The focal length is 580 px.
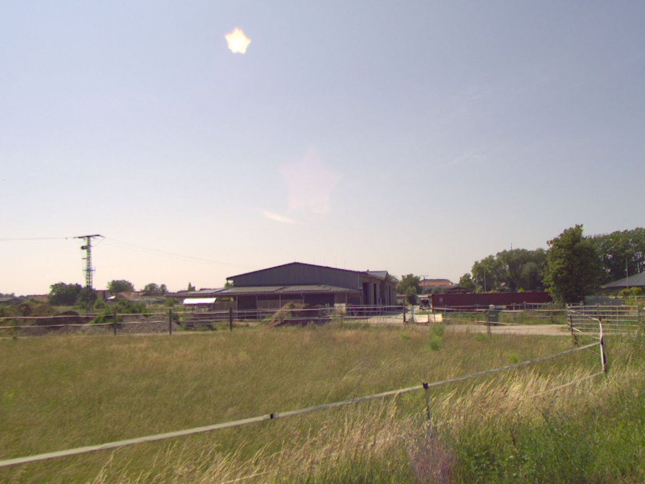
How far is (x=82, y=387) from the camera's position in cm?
1620

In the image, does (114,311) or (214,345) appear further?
(114,311)

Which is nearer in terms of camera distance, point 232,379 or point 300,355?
point 232,379

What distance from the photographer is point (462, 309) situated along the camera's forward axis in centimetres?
5933

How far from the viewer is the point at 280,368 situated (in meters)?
19.6

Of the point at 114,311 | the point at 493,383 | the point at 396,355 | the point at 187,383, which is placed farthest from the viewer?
the point at 114,311

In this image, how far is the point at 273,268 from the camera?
7431 cm

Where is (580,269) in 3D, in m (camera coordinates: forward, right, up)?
(54.51, 24.38, -2.51)

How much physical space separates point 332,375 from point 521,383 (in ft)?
20.3

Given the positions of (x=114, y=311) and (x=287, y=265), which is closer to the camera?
(x=114, y=311)

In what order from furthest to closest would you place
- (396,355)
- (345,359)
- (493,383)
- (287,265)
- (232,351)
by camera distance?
(287,265), (232,351), (345,359), (396,355), (493,383)

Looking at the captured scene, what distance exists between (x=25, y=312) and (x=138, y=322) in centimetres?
1023

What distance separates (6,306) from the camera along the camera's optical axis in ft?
158

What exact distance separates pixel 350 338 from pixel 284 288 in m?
39.1

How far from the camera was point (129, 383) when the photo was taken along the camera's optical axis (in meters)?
15.5

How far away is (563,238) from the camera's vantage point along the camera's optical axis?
54.6m

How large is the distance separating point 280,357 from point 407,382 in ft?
27.3

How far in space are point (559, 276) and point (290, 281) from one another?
3271 centimetres

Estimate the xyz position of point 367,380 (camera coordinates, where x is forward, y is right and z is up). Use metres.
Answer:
(14.81, 1.18, -3.47)

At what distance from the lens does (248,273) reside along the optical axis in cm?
7501

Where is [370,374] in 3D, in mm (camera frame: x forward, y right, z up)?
(16661, 1404, -3716)

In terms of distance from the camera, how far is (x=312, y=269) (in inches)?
2883

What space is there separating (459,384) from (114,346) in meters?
21.7
